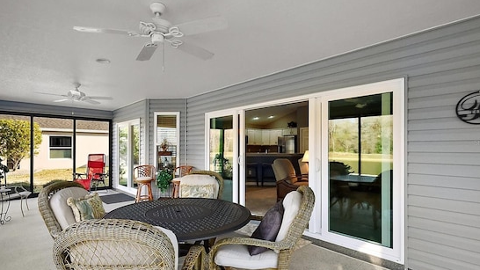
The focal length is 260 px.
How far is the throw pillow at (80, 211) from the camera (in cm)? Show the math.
Opposite edges: (72, 197), (83, 220)
Physical span ≈ 22.0 cm
Apparent span = √((83 - 72)² + (220 - 197)²) = 25 px
Distance = focal length · physical span / apparent span = 260 · 22.0 / 25 = 228.8 cm
